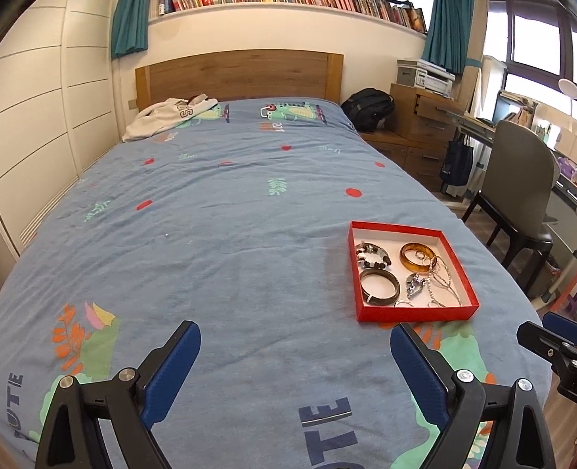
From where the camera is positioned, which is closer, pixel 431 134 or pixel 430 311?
pixel 430 311

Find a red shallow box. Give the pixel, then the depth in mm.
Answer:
[417, 316], 303 mm

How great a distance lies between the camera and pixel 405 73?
145.1cm

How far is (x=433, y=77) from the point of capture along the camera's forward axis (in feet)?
4.423

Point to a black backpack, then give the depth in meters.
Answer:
(367,104), 1.520 meters

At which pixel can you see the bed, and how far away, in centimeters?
[211,223], 48.8 centimeters

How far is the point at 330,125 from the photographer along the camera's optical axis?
129.6cm

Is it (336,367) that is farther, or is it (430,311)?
(430,311)

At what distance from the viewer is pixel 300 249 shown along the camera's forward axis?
433 mm

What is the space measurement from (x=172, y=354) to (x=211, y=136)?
110.9cm

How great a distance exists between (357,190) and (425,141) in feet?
4.644

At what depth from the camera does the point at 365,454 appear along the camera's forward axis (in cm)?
17.7

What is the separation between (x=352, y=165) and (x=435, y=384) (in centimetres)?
80.3

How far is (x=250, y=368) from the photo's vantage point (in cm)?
26.4

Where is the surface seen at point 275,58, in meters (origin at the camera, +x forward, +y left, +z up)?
(1.430, 0.104, 1.282)

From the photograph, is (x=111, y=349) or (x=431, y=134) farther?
(x=431, y=134)

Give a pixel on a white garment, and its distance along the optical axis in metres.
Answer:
(167, 116), 1.211 metres

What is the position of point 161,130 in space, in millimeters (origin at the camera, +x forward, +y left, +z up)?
(1171, 724, 606)

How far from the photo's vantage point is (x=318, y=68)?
1505 millimetres

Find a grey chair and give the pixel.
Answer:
[524, 207]

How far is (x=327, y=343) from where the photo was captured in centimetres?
29.2

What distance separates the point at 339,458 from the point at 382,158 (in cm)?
102.0
